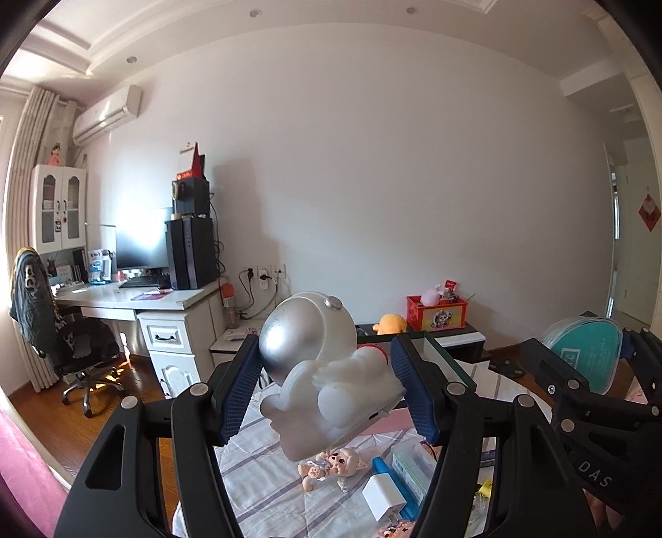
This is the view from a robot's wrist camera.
Input: hey which is further back, the pink box at x=385, y=426 or the small pink pig doll at x=331, y=466
Output: The pink box
Input: Work out how far point x=436, y=281 is from the camera's viewpoint. Report lengths in meters. No need to be exact.
Output: 1.5 m
Input: How far into the scene is point x=449, y=97, counting from the camera? Report lengths in meters. No need to be exact.
Output: 1.3 m
Input: Is the white astronaut figurine at x=327, y=381 less than 0.14 m from the camera? Write 1 for yes and 0 for no.
Output: 1
Input: What distance separates point x=442, y=126 from the camera? Report lengths in meters. No need to be exact.
Output: 1.4 m
Input: Of the two, the striped cloth at x=265, y=476 and point x=228, y=349, which is closest to the camera?
Output: The striped cloth at x=265, y=476
Input: Give me the depth of point x=340, y=73. Report lengths in meters. No need to be exact.
Output: 1.3 m
Input: How far away from the viewer does point x=472, y=118 sit? Report lengths in meters. No need to be exact.
Output: 1.3 m
